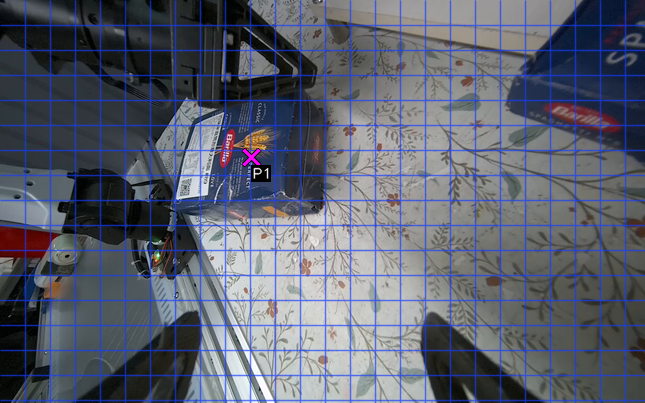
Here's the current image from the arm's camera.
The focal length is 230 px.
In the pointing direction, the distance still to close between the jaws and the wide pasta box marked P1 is 19.1 cm.
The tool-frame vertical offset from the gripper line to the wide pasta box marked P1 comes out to 0.8 cm up.
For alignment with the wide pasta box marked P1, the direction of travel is left.
